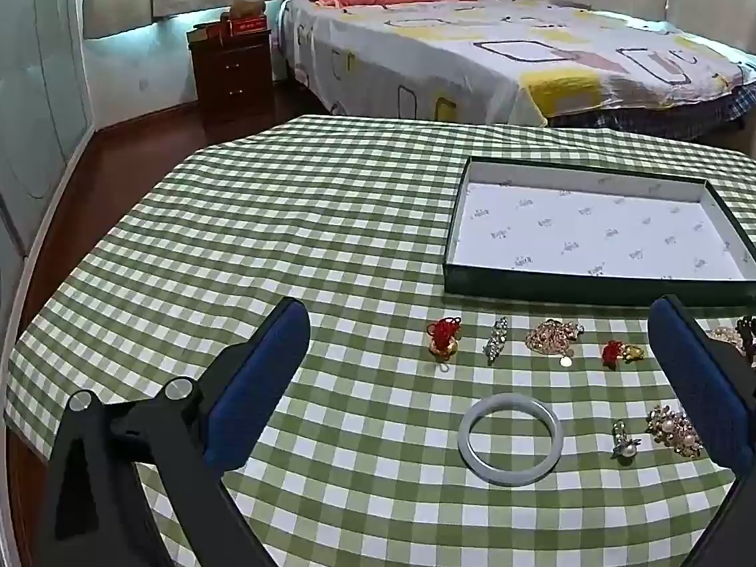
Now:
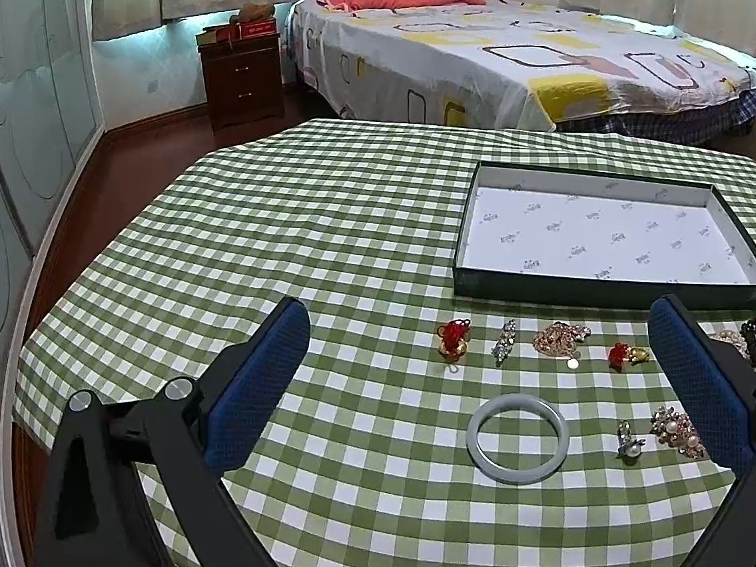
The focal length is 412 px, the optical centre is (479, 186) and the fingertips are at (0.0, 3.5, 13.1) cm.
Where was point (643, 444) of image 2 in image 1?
[638, 443]
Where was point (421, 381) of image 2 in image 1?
[412, 380]
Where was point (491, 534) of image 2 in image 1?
[484, 537]
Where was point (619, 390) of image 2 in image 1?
[613, 389]
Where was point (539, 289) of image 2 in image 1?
[532, 286]
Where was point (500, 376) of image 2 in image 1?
[492, 375]
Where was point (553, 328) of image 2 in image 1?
[545, 325]
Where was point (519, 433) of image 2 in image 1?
[511, 434]
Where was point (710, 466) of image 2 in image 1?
[707, 466]
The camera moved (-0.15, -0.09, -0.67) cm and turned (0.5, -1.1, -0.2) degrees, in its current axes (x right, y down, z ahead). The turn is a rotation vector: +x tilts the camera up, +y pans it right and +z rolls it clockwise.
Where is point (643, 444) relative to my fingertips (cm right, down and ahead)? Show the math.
In image 1: (638, 443)
Lens distortion: too large to triangulate
Estimated depth ≈ 22.6 cm
Right of the camera ≈ 11.2 cm
Down from the camera ≈ 17.7 cm
From the fingertips = (right, down, depth) - fingertips = (11.2, 17.7, 22.6) - (0.0, 3.5, 13.1) = (11.2, 14.2, 9.5) cm
If I closed now, would that point be between the fingertips? no
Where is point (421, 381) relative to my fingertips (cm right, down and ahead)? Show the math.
In image 1: (412, 380)
Lens distortion: too large to triangulate
Estimated depth ≈ 28.4 cm
Right of the camera ≈ -4.4 cm
Down from the camera ≈ 14.7 cm
From the fingertips = (right, down, depth) - fingertips = (-4.4, 14.7, 28.4) - (0.0, 3.5, 13.1) = (-4.4, 11.2, 15.3) cm
If I closed now, would that point be between the fingertips? no
